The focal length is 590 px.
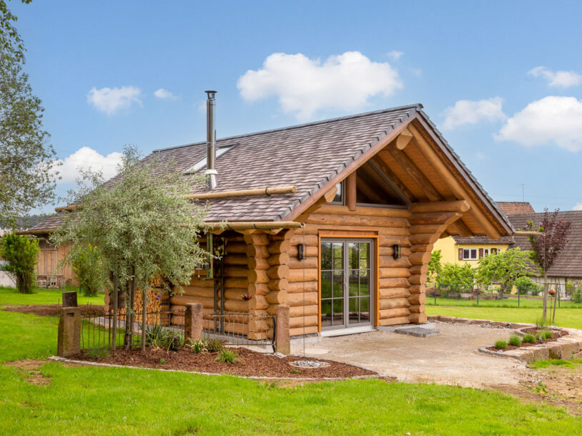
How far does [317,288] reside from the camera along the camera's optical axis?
12634 millimetres

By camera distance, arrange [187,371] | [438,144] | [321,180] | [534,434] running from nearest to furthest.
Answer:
[534,434] → [187,371] → [321,180] → [438,144]

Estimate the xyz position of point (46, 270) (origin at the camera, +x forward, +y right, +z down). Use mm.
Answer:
(26925, -11121, 2378)

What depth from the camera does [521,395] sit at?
8012 mm

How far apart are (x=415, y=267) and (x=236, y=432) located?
992 cm

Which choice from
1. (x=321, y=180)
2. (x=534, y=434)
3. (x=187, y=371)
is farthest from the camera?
(x=321, y=180)

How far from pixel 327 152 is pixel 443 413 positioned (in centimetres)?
697

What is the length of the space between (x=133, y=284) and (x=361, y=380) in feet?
13.0

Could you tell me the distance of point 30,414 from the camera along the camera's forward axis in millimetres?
6333

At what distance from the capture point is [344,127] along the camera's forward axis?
13.9 m

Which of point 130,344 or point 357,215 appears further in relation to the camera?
point 357,215

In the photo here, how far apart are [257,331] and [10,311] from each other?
8046 mm

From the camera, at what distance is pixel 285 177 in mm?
11976

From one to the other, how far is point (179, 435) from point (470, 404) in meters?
3.50

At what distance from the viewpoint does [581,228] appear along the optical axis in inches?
1379

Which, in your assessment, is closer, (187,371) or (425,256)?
(187,371)

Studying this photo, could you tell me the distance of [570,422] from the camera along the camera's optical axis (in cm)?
665

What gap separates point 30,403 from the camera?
676cm

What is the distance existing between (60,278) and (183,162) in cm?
1079

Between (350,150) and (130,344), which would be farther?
(350,150)

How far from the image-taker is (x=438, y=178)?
13902 millimetres

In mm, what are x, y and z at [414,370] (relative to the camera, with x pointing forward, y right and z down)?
(9385, 1957, 2418)

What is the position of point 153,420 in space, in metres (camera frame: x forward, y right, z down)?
(6.12, -1.42, 2.09)
